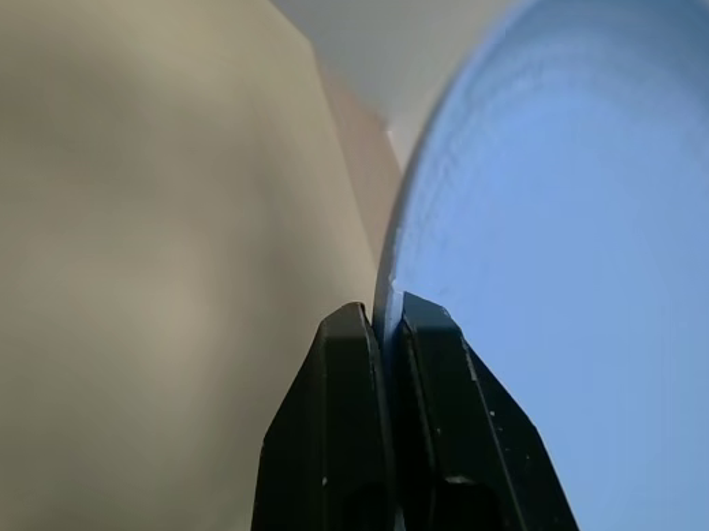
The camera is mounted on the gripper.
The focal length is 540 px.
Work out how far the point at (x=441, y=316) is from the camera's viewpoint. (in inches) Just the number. 3.2
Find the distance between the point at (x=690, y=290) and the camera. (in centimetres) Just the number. 17.2
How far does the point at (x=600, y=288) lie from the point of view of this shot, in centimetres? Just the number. 15.0
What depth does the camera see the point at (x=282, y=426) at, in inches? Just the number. 2.6
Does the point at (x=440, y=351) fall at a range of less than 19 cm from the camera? Yes.
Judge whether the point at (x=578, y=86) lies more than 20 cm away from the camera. No.
